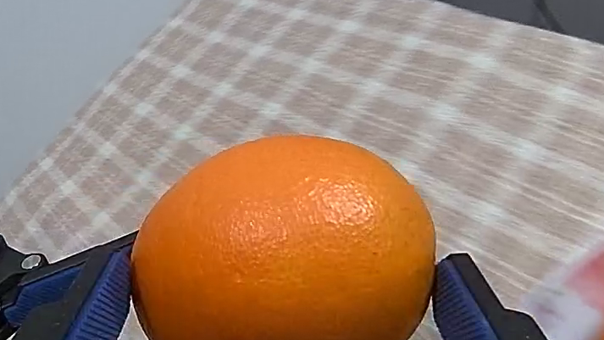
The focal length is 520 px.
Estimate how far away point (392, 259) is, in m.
0.099
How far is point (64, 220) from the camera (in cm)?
31.7
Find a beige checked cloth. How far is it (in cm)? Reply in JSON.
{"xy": [533, 141], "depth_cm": 22.2}
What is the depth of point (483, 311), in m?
0.087
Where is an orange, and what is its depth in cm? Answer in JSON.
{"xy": [288, 259], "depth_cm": 9.4}
